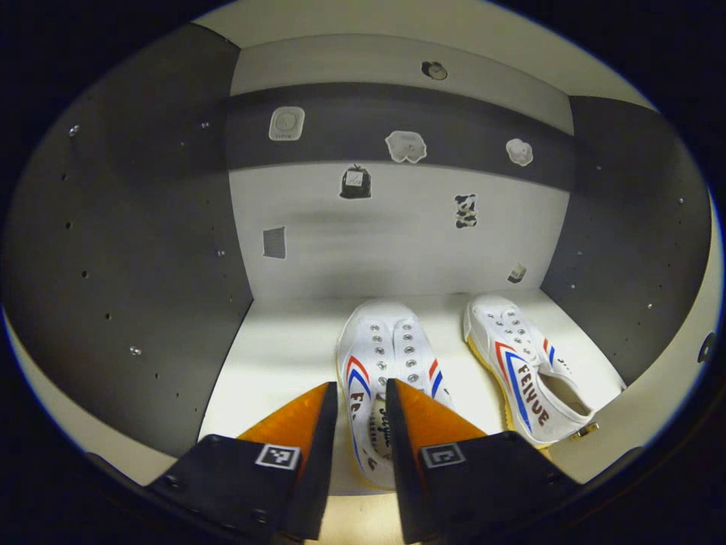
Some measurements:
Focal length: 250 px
I'd like to know how much farther the surface at (427, 240) is than the surface at (197, 126) from where the camera is. (Unit: millimeters) -> approximately 168 millimeters
How far is the surface at (427, 240) from the surface at (380, 176) (millimeters)? -> approximately 116 millimeters
Are the camera and the surface at (383, 214) separated by more than 470 millimeters? -> no
Say the depth of the surface at (225, 266). (Unit: millimeters) -> approximately 256 millimeters
Tell me which of the surface at (380, 176) and the surface at (330, 262) is more distant from the lens. -> the surface at (330, 262)
